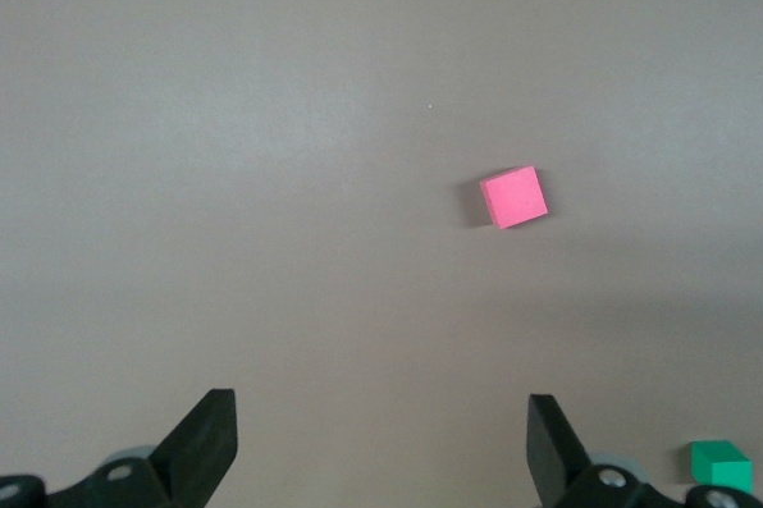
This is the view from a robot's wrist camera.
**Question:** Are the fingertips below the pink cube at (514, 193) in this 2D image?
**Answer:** yes

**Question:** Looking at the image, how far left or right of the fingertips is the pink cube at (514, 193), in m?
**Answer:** right 0.126

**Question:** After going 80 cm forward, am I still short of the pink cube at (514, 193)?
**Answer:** no

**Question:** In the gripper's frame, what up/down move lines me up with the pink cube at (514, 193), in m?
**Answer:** up 0.073

